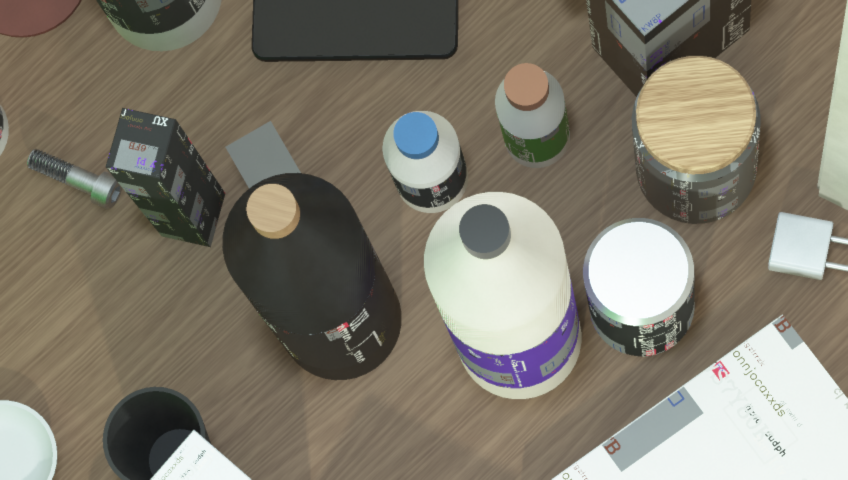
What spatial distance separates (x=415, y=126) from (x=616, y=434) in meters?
0.25

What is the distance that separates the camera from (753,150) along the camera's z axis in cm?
174.7

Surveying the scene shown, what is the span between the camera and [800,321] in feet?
5.99

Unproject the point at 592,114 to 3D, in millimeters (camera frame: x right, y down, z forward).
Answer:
(122, -91, 1880)

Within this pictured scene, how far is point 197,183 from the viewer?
1806 millimetres

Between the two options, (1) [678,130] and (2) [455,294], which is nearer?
(2) [455,294]

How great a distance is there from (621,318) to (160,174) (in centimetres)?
31.9

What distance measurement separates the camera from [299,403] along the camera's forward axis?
1.85 metres

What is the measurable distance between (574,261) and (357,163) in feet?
0.57

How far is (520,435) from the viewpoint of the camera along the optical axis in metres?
1.83

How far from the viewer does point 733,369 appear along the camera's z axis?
70.56 inches

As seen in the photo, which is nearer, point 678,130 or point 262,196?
point 262,196

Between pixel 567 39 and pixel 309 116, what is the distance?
0.20 meters

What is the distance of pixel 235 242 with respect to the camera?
1.62 metres

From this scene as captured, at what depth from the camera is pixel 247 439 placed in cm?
184.7

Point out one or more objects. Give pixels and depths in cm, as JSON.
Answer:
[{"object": "bottle", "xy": [505, 293], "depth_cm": 158.6}, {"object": "cup", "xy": [148, 431], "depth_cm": 182.9}]

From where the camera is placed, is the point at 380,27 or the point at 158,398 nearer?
the point at 158,398

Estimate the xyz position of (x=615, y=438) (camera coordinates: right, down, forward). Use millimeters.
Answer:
(131, 136, 1789)
